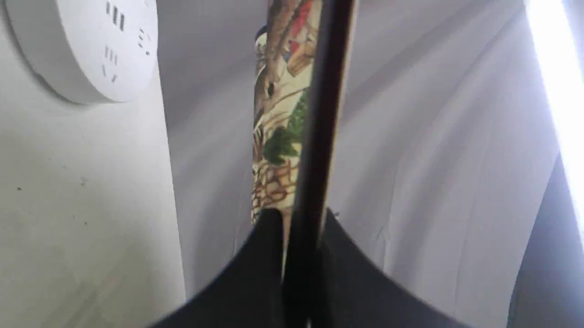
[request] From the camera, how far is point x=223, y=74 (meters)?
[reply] 1.15 meters
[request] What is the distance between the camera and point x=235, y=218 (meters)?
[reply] 1.34 meters
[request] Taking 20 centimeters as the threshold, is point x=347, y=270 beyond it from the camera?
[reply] no
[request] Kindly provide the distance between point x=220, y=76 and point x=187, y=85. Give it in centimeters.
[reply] 10 centimeters
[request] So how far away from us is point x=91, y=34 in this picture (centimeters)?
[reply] 26 centimeters
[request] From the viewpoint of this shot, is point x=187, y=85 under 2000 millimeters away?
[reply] yes
